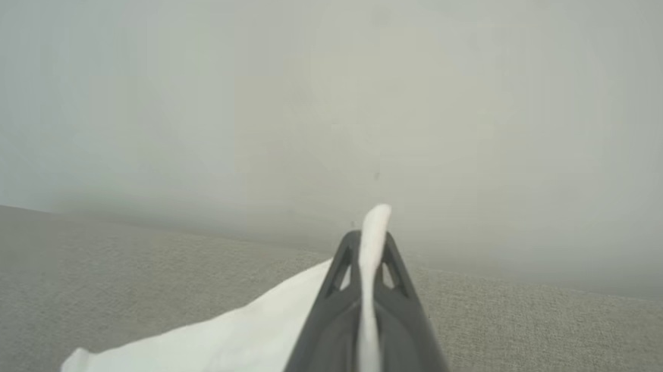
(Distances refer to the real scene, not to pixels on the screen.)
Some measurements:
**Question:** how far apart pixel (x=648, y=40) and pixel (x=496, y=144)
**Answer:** ~13.3 centimetres

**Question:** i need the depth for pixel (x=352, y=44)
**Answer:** ~35.2 centimetres

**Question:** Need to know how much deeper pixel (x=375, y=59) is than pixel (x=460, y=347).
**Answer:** ~15.8 centimetres

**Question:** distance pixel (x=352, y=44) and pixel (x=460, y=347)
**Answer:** ~27.4 centimetres

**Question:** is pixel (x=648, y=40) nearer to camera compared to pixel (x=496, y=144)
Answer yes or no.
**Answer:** Yes

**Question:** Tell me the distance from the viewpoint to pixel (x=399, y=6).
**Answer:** ~32.0 centimetres

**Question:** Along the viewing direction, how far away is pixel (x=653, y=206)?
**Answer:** ~29.6 centimetres

